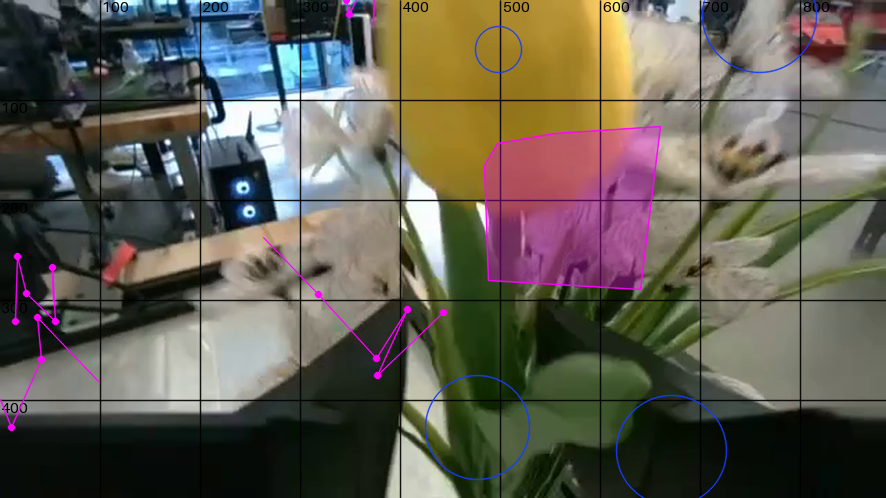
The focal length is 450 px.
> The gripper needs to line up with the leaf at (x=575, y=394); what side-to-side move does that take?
right by 0.6 inches
